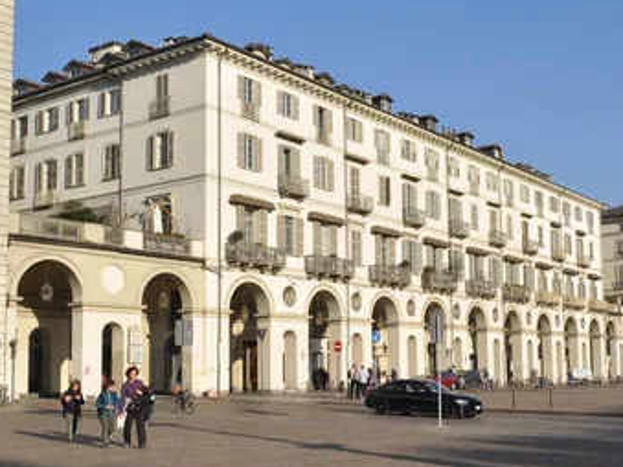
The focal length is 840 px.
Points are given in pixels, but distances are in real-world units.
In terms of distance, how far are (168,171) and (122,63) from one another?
6621 mm

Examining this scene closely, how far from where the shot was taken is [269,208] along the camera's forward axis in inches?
1702

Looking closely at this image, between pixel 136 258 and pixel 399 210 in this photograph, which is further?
pixel 399 210

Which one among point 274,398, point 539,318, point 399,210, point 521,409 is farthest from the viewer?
point 539,318

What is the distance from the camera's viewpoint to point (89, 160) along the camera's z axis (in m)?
46.0

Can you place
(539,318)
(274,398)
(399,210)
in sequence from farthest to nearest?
1. (539,318)
2. (399,210)
3. (274,398)

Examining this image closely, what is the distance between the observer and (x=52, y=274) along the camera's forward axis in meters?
39.3

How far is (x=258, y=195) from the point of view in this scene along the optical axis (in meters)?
42.8

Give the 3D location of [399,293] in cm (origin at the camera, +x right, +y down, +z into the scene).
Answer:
(544, 368, 5164)

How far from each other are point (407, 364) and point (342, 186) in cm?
1194

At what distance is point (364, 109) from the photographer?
50.7 metres

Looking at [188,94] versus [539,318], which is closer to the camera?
[188,94]

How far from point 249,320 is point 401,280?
11142 millimetres

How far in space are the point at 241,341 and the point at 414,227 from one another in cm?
1449

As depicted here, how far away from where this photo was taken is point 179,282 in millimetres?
39641

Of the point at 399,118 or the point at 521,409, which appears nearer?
the point at 521,409

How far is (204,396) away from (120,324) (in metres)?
5.27

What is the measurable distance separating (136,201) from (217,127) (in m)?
6.01

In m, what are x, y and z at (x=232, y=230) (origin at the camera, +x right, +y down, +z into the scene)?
(-3.79, -0.12, 41.18)

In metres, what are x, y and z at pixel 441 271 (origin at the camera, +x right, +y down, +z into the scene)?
(8.65, 2.49, 55.42)

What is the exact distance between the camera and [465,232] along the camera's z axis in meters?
58.5

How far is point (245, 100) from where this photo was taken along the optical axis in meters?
42.9

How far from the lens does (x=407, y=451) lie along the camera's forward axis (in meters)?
17.1
